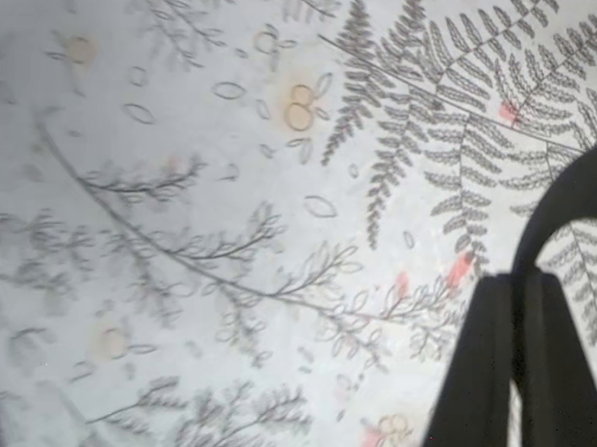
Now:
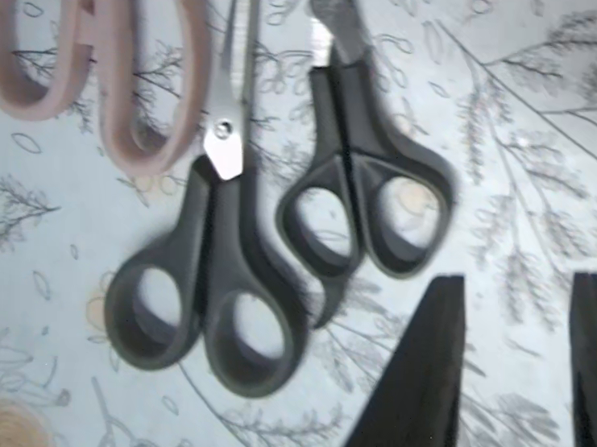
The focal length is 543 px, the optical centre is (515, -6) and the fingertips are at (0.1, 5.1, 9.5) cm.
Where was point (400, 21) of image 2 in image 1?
[19, 380]
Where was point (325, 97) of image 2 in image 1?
out of view
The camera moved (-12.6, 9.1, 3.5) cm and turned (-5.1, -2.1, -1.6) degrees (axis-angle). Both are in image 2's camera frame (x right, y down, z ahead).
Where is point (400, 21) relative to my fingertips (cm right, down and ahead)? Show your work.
Match in image 1: (19, 380)
Lens distortion: small
With the camera's turn undone = (19, 380) rotated by (5.1, 2.1, 1.6) degrees = (70, 289)
Parallax in x = 70 − 400 = -330 px
Pixels from centre = 70 − 515 = -445 px
Depth = (focal length × move right − pixels from centre × move ahead) ÷ parallax = (543 × (-12.6) − (-445) × 3.5) ÷ (-330) = (-6841.8 − (-1557.5)) ÷ (-330) = -5284.3 ÷ (-330) = 16.0 cm
Right of the camera = (x − centre x) × depth ÷ focal length = (400 − 515) × 16.0 ÷ 543 = -3.4 cm
Down from the camera = (y − centre y) × depth ÷ focal length = (21 − (-6)) × 16.0 ÷ 543 = 0.8 cm
From the fingertips = (right, down, depth) − fingertips = (-3.4, 0.8, 16.0) − (0.1, 5.1, 9.5) = (-3.5, -4.3, 6.5) cm
Would closing now pinch that exact spot? no
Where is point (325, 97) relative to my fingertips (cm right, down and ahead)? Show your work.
Match in image 1: out of view, so can't triangulate
Depth ≈ 15.6 cm
Right of the camera ≈ -5.5 cm
Down from the camera ≈ 2.8 cm
From the fingertips = (right, down, depth) − fingertips = (-5.5, 2.8, 15.6) − (0.1, 5.1, 9.5) = (-5.6, -2.3, 6.1) cm
Would closing now pinch that exact spot? no
